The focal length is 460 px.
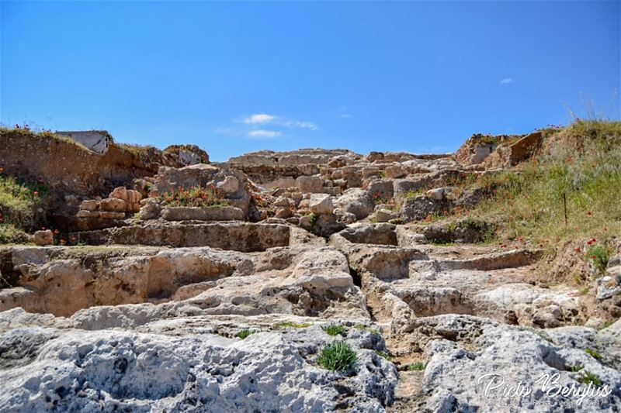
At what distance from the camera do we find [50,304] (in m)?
5.72

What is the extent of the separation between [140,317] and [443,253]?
4.28m

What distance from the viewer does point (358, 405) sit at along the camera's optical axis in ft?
8.25

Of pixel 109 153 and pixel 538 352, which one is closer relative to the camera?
pixel 538 352

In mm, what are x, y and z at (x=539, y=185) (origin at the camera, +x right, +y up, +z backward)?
(4326, 395, -8602)

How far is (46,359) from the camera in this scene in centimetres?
272

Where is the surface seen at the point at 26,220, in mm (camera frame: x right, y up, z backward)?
(-5263, -258, -8438)

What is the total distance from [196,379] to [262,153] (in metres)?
21.5

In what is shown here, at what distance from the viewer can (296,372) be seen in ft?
8.88

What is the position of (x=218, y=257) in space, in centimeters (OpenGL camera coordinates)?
(-127, -71, -632)

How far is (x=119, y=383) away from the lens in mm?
2643

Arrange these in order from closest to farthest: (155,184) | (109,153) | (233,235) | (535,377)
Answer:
1. (535,377)
2. (233,235)
3. (155,184)
4. (109,153)

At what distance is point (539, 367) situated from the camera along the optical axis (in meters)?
2.70

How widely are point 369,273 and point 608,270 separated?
265cm

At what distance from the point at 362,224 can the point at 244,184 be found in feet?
9.34

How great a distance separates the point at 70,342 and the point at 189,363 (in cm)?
76

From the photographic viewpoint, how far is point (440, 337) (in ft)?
10.8

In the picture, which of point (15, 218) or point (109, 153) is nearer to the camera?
point (15, 218)

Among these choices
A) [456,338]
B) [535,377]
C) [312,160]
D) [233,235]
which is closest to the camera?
[535,377]

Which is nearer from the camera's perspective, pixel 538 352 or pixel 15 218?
pixel 538 352

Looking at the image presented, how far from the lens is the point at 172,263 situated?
6.20 meters

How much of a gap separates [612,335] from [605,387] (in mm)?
842

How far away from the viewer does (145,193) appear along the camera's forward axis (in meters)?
11.0
